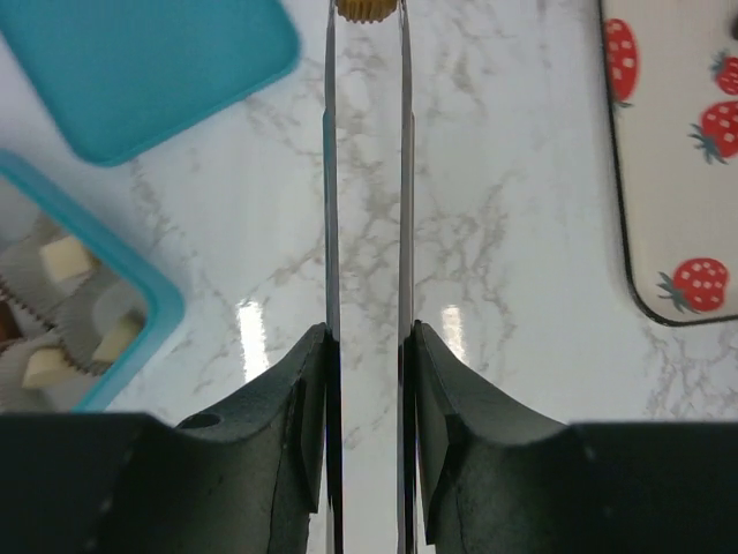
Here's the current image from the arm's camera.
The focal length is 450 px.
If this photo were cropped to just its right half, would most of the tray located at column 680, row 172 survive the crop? yes
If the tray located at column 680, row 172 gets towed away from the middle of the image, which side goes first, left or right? right
